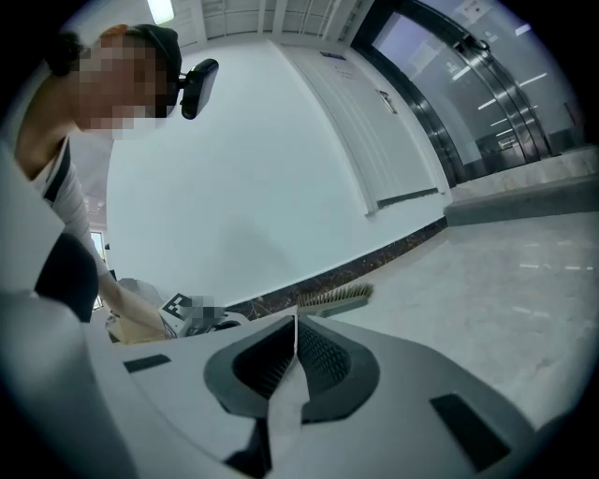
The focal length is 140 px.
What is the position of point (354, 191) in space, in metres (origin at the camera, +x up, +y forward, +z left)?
(0.273, 0.697, -0.298)

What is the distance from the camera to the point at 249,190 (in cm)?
60.1

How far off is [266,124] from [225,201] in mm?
477

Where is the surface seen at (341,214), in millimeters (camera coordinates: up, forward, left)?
(140, 681, -215)

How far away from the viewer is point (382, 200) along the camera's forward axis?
750 mm

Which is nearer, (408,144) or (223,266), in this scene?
(223,266)

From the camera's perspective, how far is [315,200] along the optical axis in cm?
65.7

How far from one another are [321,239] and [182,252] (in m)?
0.65

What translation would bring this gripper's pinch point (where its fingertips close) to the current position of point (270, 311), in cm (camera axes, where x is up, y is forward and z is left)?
(-26.0, 49.9, 11.6)

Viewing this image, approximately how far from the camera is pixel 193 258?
1.814 feet

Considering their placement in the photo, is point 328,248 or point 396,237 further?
point 396,237

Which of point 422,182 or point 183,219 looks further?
point 422,182

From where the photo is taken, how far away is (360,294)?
0.49 metres

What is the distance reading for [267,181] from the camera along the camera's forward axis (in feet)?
2.02

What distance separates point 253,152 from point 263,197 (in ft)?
0.80

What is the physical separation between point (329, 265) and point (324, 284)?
98mm

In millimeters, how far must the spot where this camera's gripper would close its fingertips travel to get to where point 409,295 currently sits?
495

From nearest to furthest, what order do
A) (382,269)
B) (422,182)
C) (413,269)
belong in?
1. (413,269)
2. (382,269)
3. (422,182)

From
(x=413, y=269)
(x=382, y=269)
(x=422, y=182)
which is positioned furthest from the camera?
(x=422, y=182)

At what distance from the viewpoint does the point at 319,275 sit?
2.135ft

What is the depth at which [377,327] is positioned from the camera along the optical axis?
0.32 m

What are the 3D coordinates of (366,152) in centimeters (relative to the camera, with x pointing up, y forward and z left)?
(56.5, 75.2, -43.0)

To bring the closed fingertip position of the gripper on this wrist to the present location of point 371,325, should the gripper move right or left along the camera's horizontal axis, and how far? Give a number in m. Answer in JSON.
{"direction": "right", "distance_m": 0.216}

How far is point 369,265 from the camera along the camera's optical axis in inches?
27.49

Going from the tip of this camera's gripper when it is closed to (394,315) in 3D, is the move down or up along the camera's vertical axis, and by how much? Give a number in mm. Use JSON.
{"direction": "down", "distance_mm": 160}

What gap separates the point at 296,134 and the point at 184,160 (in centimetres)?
59.6

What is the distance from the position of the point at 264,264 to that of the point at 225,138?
667 millimetres
